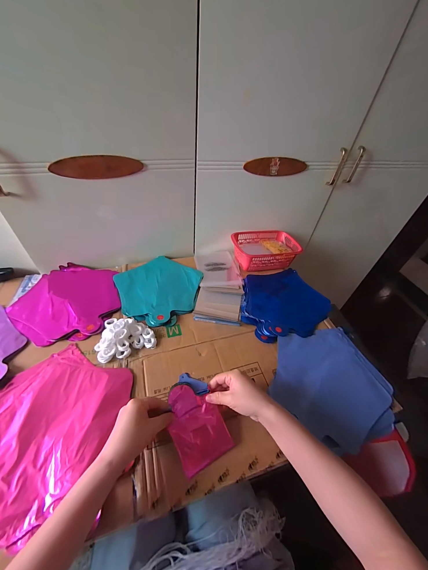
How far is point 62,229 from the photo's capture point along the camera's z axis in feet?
1.920

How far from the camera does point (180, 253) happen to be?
29.74 inches

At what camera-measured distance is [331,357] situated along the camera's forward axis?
1.683ft

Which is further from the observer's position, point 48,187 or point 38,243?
point 38,243

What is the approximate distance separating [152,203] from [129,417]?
57.0 centimetres

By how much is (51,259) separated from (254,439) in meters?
0.679

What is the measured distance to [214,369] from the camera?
0.470 metres

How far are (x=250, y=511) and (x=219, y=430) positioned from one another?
0.203 metres

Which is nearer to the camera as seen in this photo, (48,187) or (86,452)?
(86,452)

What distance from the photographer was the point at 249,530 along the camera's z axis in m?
0.406

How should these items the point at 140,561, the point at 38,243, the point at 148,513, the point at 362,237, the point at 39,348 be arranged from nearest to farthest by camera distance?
the point at 148,513, the point at 140,561, the point at 39,348, the point at 38,243, the point at 362,237

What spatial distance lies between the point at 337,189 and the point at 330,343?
582 mm

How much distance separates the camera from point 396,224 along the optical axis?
39.22 inches

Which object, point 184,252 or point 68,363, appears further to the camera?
point 184,252

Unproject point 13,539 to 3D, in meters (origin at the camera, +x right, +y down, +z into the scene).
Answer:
(-0.258, 0.328, 0.282)

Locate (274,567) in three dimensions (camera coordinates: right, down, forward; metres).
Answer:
(0.105, 0.494, 0.384)

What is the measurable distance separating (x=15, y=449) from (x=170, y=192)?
659 millimetres

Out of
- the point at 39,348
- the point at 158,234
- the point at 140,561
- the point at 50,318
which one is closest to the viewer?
the point at 140,561

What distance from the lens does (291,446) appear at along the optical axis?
33.2 cm

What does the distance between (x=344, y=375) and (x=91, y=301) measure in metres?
0.626

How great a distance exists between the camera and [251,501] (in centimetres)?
44.2

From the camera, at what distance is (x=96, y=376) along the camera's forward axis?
1.420 feet

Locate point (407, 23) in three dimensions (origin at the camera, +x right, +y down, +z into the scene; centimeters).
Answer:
(42.6, -57.8, 48.5)
